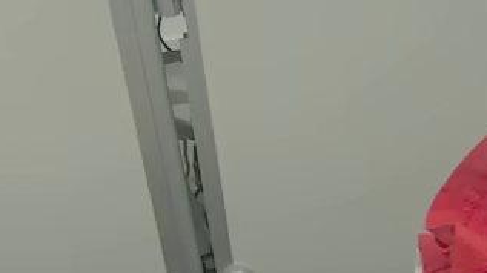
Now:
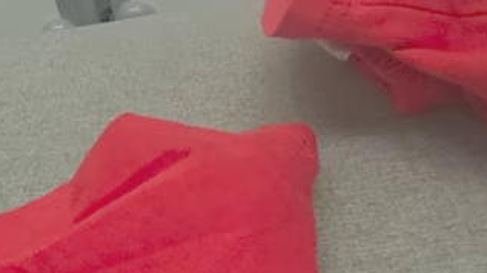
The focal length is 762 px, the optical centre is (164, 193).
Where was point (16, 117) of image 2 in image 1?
out of view
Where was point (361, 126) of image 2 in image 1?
out of view
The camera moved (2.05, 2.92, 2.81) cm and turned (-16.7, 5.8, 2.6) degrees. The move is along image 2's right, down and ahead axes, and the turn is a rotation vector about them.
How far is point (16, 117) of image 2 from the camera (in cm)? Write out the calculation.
In image 1: out of view, so can't triangulate
Depth by eye: about 32.6 cm
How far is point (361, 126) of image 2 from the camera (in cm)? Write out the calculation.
In image 1: out of view, so can't triangulate
Depth by eye: about 27.7 cm
